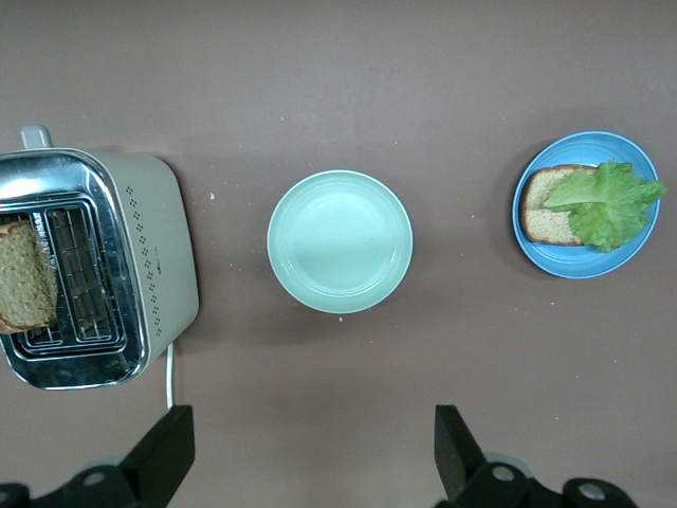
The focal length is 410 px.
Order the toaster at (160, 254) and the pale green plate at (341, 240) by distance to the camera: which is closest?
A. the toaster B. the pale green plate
A

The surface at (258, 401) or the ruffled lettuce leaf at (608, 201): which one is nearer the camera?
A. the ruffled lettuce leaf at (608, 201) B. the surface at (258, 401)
A

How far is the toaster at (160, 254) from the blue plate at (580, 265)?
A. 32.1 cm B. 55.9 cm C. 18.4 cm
B

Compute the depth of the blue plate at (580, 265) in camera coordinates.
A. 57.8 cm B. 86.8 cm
A

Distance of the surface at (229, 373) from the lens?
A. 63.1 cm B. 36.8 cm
A

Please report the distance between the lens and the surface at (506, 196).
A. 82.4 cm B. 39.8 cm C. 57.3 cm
C

